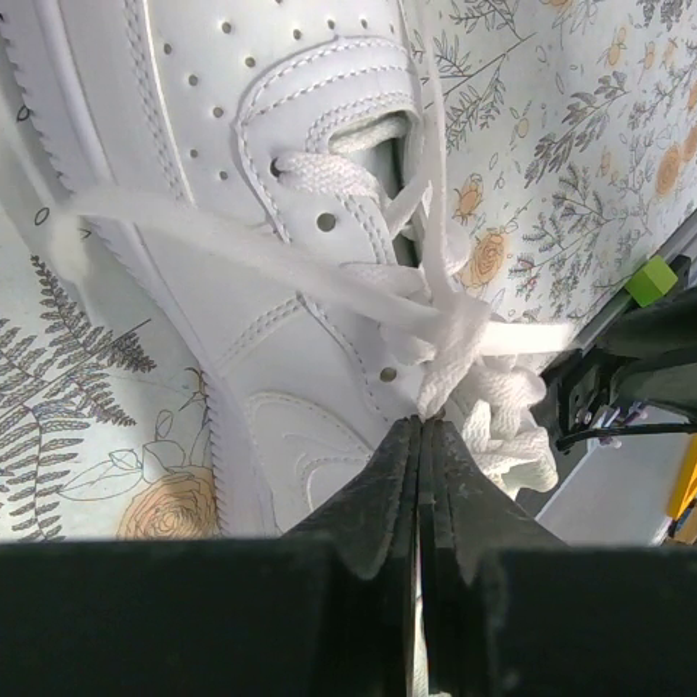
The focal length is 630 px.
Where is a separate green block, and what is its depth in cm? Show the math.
Location: (654, 279)
Edge pixels: (634, 299), (667, 266)
Apparent size = sqrt((667 - 634)^2 + (299 - 266)^2) = 47 px
Real size: about 3.7 cm
Depth = focal length * real size / apparent size = 630 * 3.7 / 47 = 49.6 cm
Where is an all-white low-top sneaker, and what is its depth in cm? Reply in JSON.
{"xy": [243, 141], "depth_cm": 12.1}
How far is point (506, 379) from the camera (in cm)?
14.8
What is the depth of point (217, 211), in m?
0.129
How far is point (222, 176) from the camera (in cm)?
12.6
